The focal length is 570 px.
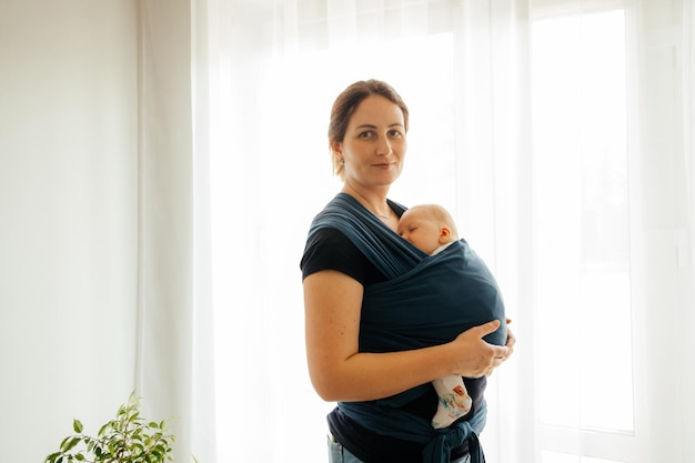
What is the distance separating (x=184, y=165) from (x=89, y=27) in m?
0.59

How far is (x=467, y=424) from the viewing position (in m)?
1.19

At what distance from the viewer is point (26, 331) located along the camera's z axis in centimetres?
183

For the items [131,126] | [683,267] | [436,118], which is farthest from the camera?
[131,126]

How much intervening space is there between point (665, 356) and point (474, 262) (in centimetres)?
78

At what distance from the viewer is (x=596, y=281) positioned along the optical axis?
5.53ft

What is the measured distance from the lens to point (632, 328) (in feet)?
5.37

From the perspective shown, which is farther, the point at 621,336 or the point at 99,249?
the point at 99,249

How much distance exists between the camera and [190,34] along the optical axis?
2.20m

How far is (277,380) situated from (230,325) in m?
0.28

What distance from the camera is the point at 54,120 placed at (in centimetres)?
194

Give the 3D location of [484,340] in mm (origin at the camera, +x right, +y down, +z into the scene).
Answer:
(277, 220, 1155)

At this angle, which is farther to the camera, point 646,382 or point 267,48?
point 267,48

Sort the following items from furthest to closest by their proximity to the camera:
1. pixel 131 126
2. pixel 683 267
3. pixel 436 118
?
pixel 131 126 > pixel 436 118 > pixel 683 267

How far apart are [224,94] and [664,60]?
1491mm

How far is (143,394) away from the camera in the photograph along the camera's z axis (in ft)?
7.31

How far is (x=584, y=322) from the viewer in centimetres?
169

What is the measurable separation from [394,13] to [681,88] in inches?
35.7

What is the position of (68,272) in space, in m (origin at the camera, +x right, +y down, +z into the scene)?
(-0.97, 0.14, 1.98)

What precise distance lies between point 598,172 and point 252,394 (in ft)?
4.63

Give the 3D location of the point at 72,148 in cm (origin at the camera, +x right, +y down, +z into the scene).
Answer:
(-96, -29, 201)

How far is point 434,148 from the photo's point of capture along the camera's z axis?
6.14 feet

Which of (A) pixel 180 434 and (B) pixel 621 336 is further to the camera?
(A) pixel 180 434
